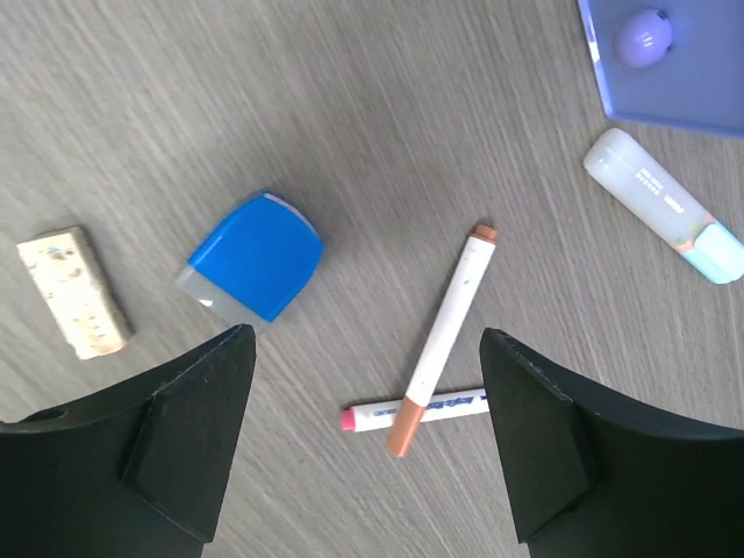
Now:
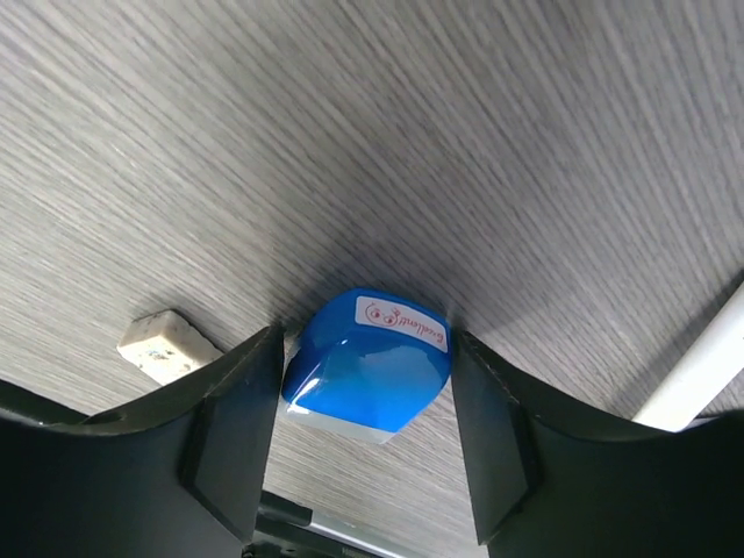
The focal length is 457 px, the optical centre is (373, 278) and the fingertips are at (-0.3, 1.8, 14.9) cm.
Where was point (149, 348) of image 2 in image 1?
[52, 244]
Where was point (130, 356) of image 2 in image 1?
[28, 253]
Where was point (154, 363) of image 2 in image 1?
[48, 263]
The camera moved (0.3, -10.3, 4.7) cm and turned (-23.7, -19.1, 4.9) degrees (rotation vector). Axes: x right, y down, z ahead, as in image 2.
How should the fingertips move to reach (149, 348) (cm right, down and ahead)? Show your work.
In image 1: (52, 244)
Lens distortion: small
With the camera's turn undone = (52, 244) rotated by (23.7, 19.1, -4.9) degrees = (214, 79)
Shift in y = 79 − 348 = -269 px
Pixels from centre = 79 − 278 = -199 px
Depth = (focal length × move down − pixels from centre × move ahead) / shift = (457 × (-10.3) − (-199) × 4.7) / (-269) = (-4707.1 − (-935.3)) / (-269) = -3771.8 / (-269) = 14.0 cm
Right of the camera = (x − centre x) × depth / focal length = (149 − 373) × 14.0 / 457 = -6.9 cm
Down from the camera = (y − centre y) × depth / focal length = (348 − 278) × 14.0 / 457 = 2.1 cm
From the fingertips = (right, down, depth) − fingertips = (-6.9, 2.1, 14.0) − (-0.3, 1.8, 14.9) = (-6.6, 0.3, -0.9) cm
Between the fingers? no
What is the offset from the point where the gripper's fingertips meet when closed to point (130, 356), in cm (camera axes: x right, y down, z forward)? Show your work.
In image 1: (28, 253)
Lens distortion: small
With the camera's turn undone = (28, 253) rotated by (23.7, 19.1, -4.9) degrees = (198, 91)
Shift in y = 91 − 356 = -265 px
Pixels from centre = 91 − 278 = -187 px
Depth = (focal length × move down − pixels from centre × move ahead) / shift = (457 × (-10.3) − (-187) × 4.7) / (-265) = (-4707.1 − (-878.9)) / (-265) = -3828.2 / (-265) = 14.4 cm
Right of the camera = (x − centre x) × depth / focal length = (130 − 373) × 14.4 / 457 = -7.7 cm
Down from the camera = (y − centre y) × depth / focal length = (356 − 278) × 14.4 / 457 = 2.5 cm
From the fingertips = (right, down, depth) − fingertips = (-7.7, 2.5, 14.4) − (-0.3, 1.8, 14.9) = (-7.4, 0.7, -0.5) cm
Between the fingers? no
